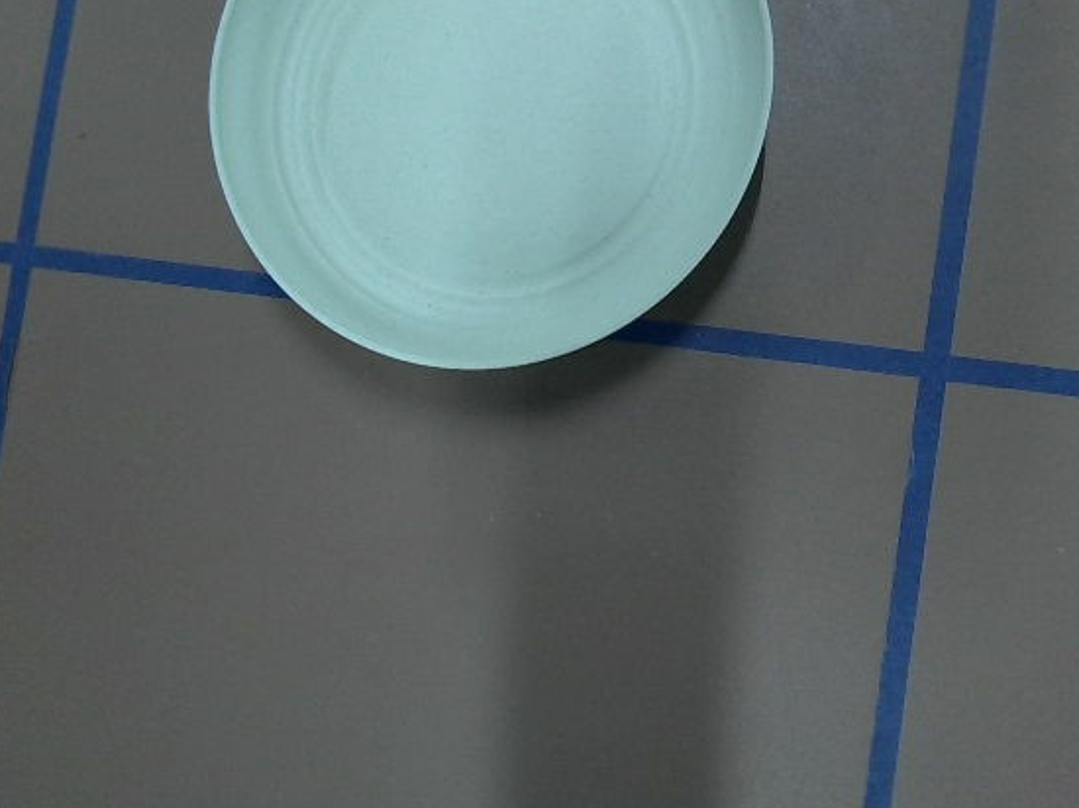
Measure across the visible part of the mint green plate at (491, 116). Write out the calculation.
Actual size ≈ 22.3 cm
Edges: (212, 139), (762, 139)
Size in the image = 762 - 212 = 550 px
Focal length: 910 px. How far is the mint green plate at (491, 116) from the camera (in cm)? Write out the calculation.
Depth = focal length · actual size / size in the image = 910 · 22.3 / 550 = 36.9 cm
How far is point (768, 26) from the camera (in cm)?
33.6
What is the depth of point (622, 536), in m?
0.37
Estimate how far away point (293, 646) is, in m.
0.39
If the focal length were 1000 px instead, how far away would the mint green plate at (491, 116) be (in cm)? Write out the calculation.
Depth = focal length · actual size / size in the image = 1000 · 22.3 / 550 = 40.5 cm
